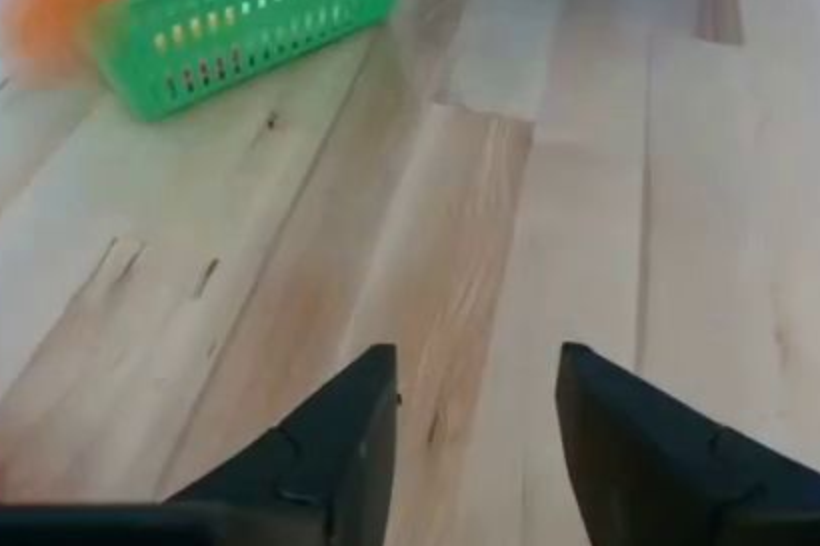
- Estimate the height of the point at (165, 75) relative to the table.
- 0.023 m
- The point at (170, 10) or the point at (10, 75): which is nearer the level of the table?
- the point at (10, 75)
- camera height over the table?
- 0.171 m
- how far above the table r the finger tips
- 0.073 m
